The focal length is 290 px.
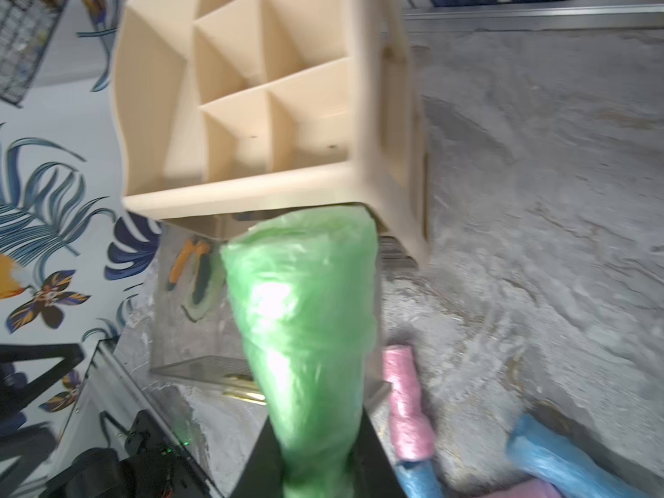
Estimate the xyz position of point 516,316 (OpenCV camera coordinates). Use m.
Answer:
(0.195, 0.066, 0.313)

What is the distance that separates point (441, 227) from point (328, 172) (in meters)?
0.256

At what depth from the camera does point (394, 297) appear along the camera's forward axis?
1.210ft

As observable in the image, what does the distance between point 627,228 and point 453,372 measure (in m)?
0.215

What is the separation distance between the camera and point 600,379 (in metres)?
0.277

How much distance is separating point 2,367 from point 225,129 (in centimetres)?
25.9

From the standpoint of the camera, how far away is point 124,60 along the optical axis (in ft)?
0.723

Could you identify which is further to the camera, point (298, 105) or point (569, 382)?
point (569, 382)

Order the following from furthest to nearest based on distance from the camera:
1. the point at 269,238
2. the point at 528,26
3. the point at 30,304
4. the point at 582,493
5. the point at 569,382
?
the point at 30,304
the point at 528,26
the point at 569,382
the point at 582,493
the point at 269,238

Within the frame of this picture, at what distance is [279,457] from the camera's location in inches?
2.73

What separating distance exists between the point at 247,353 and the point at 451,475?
33.6 centimetres

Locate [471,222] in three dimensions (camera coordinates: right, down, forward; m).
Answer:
(0.165, -0.030, 0.350)

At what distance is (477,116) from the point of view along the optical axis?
0.373 m

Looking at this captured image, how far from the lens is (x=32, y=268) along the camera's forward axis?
0.475 m

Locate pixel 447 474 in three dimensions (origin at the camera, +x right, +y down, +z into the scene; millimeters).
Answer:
(120, 221, 309)

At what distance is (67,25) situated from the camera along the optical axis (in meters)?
0.423

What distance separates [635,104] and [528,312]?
9.01 inches

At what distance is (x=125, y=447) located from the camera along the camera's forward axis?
49.2 cm

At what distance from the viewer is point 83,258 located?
1.752 ft

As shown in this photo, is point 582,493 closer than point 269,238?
No

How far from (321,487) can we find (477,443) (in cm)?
30.6

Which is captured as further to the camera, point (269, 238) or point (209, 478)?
point (209, 478)

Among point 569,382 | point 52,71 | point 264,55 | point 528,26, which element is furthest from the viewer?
point 52,71
